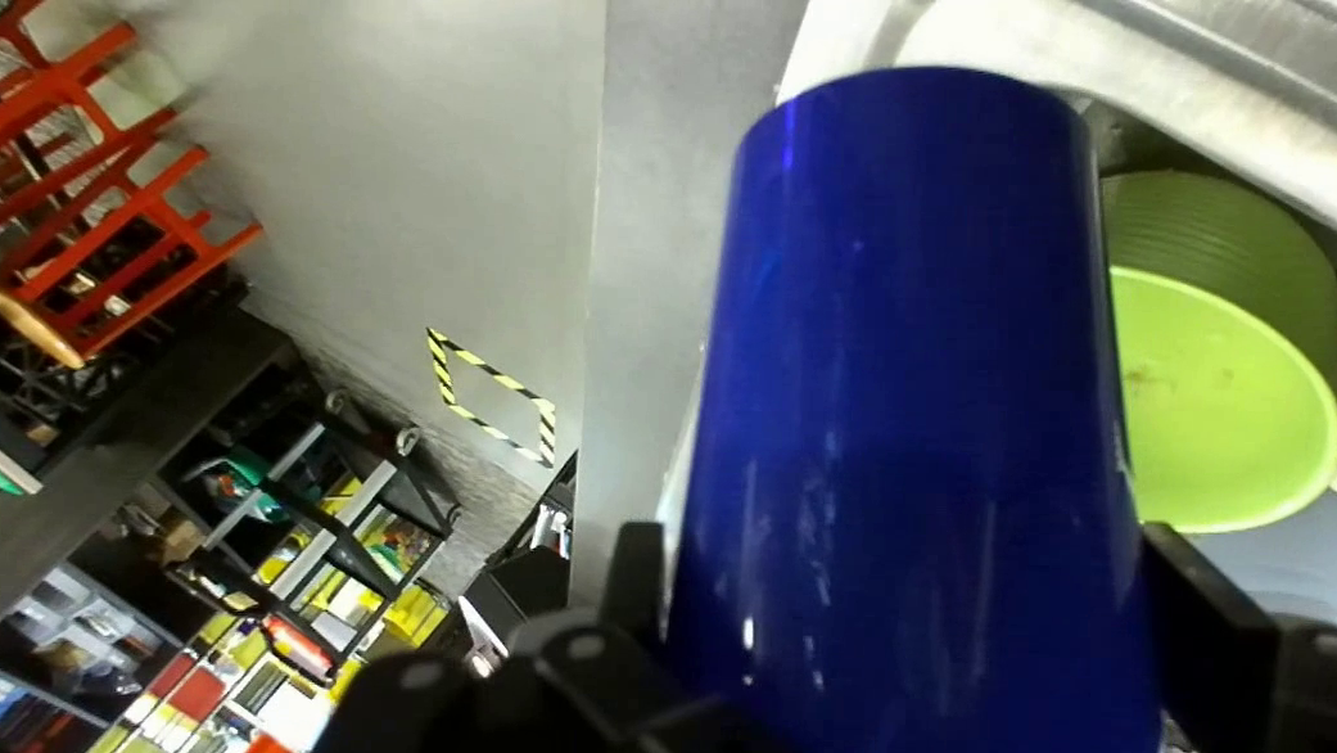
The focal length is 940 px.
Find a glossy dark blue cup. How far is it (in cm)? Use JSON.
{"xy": [906, 608], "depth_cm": 12.2}
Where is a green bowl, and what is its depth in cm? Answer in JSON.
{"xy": [1231, 316], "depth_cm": 30.6}
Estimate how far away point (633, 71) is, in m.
0.285
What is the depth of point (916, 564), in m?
0.123
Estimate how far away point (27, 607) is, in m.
2.911
